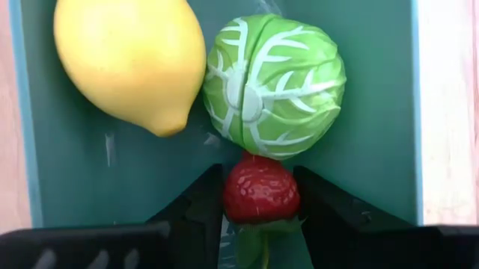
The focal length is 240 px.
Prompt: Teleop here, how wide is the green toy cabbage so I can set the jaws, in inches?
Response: Probably around 1.9 inches.

